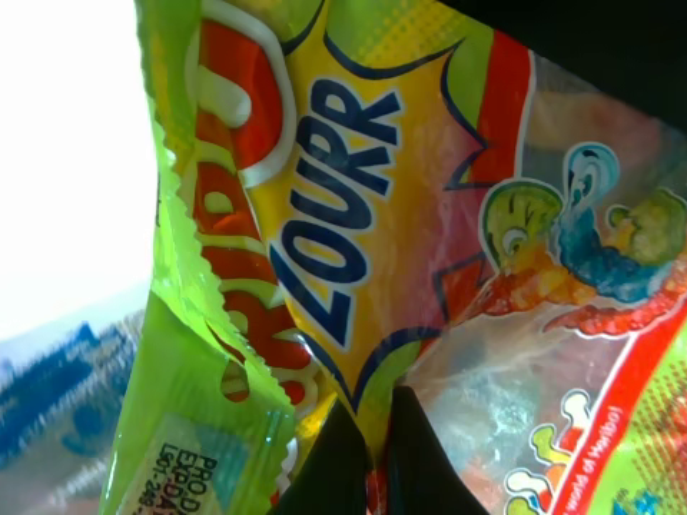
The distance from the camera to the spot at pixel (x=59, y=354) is 765 mm.
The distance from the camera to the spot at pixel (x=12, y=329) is 774 mm.
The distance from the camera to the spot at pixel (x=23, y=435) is 695 mm.
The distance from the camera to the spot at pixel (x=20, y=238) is 620 mm.
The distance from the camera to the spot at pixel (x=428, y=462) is 66 mm.
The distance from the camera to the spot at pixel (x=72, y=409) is 727 mm.
